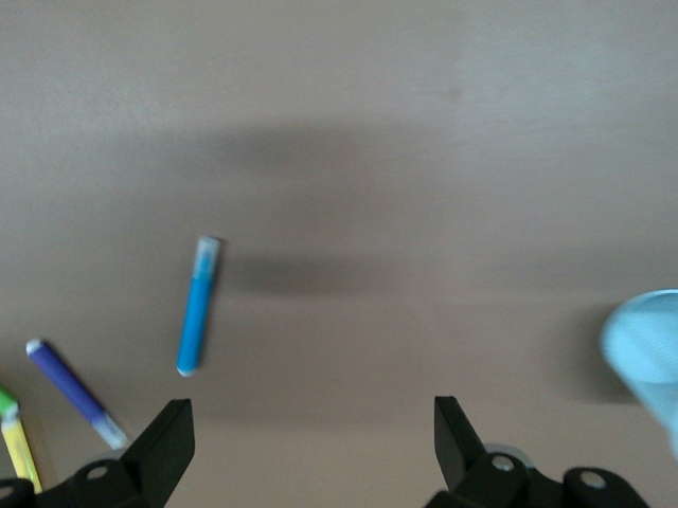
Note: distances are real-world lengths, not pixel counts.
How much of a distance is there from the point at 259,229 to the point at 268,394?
15.8 cm

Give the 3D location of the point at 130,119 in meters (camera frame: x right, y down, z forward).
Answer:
(-0.163, -0.106, 0.314)

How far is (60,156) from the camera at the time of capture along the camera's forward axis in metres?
0.33

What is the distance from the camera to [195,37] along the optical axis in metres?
0.29

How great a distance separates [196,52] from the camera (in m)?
0.29

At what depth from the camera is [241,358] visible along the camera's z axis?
1.217 ft

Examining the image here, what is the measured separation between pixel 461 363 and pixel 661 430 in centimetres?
17.4

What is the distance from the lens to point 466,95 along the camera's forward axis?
0.913ft

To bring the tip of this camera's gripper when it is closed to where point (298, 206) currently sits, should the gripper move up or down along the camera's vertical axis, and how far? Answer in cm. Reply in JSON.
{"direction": "up", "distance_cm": 9.8}

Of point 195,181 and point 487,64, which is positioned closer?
point 487,64

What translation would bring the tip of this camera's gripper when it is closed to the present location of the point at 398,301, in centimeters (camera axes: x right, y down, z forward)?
(5.7, -2.3, 16.9)

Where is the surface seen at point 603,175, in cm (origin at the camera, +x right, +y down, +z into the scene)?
(18.2, -5.6, 28.2)

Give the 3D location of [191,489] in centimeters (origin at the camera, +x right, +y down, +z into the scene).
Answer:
(-16.0, 25.0, 43.3)

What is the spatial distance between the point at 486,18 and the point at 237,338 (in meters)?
0.31

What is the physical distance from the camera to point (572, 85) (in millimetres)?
268

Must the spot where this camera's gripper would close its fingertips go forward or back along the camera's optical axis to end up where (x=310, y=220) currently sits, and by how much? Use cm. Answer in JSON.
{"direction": "forward", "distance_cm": 15.7}

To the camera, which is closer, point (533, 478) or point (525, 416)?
point (533, 478)

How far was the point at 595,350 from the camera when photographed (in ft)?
1.06

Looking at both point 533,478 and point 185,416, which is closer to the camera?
point 533,478

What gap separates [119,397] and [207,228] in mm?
211

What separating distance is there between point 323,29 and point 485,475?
277 mm

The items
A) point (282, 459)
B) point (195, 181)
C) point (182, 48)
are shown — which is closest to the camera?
point (182, 48)

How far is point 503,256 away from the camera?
1.016 ft

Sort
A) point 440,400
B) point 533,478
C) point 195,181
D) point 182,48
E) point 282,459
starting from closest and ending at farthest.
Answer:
1. point 533,478
2. point 440,400
3. point 182,48
4. point 195,181
5. point 282,459

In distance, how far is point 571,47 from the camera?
26.1 cm

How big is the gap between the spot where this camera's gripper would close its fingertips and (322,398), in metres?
0.22

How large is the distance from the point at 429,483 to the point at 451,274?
21.3cm
